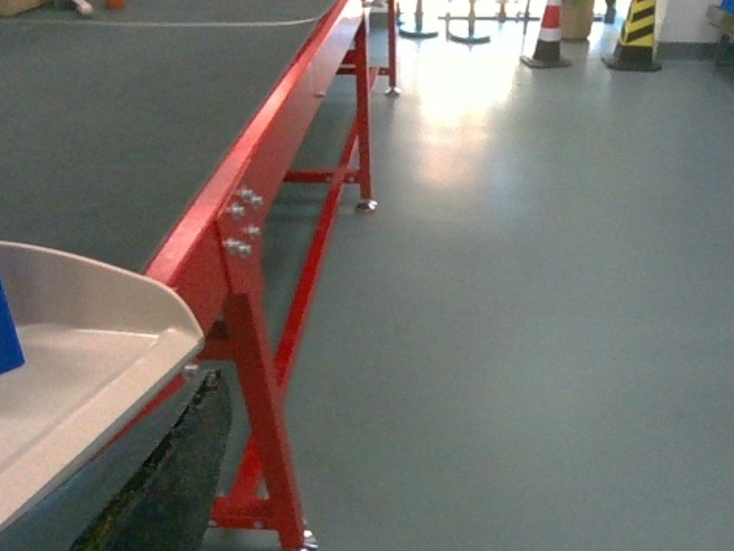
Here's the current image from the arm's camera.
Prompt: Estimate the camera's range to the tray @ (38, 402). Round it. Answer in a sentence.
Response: From the viewpoint of this photo, the tray @ (38, 402) is 12 inches away.

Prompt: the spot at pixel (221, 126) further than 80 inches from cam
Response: No

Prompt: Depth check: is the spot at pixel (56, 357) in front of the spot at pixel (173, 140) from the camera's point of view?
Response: Yes

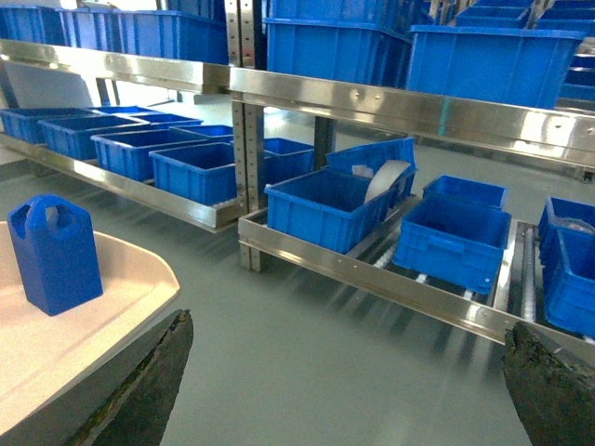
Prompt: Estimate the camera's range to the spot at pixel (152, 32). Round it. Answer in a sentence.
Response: From the viewpoint of this photo, the spot at pixel (152, 32) is 51 inches away.

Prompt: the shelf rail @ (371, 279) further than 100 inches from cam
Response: No

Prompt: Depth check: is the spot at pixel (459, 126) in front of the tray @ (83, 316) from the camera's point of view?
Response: No

